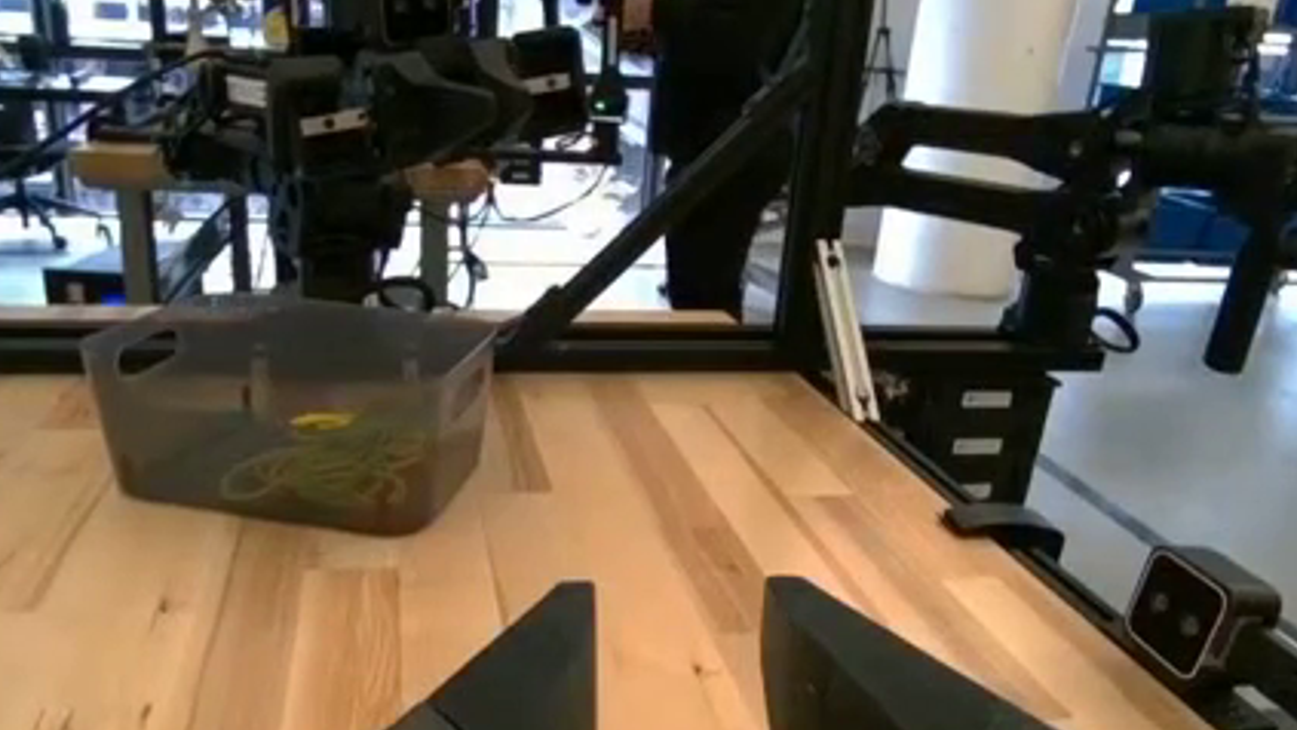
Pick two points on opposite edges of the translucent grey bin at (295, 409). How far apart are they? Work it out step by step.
Physical size ≈ 10.9 cm
Opposite edges: (269, 516), (293, 302)
Size in the image = √((293 - 269)² + (516 - 302)²) = 215 px
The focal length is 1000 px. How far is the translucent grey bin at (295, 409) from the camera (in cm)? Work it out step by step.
Distance from the camera = focal length · physical size / size in the image = 1000 · 10.9 / 215 = 50.7 cm
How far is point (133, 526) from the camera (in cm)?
49.8
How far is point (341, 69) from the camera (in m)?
0.522
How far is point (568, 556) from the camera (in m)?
0.497
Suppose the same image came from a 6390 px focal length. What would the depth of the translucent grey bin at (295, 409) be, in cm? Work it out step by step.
Distance from the camera = focal length · physical size / size in the image = 6390 · 10.9 / 215 = 324.0 cm
